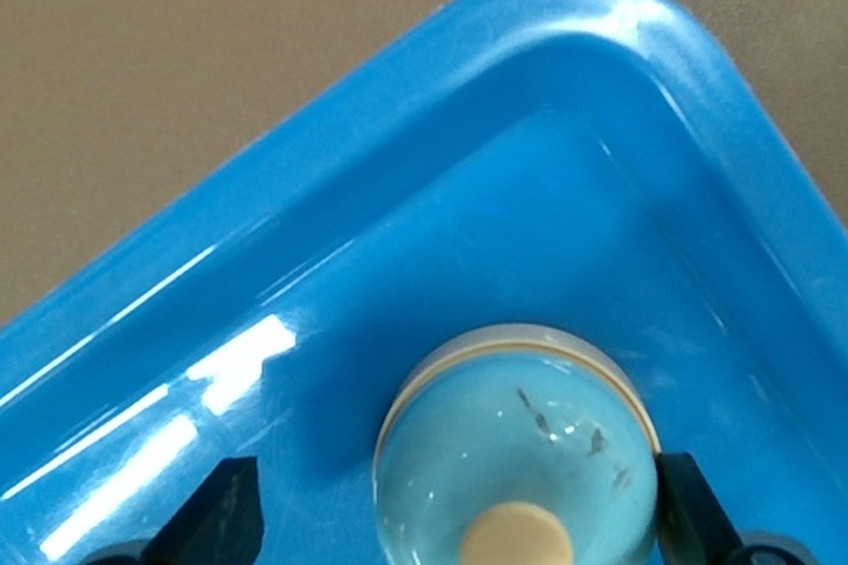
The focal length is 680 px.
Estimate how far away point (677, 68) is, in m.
0.12
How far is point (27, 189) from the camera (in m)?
0.16
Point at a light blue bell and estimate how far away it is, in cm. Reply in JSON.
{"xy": [515, 490], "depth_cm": 11.7}
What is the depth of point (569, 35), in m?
0.13
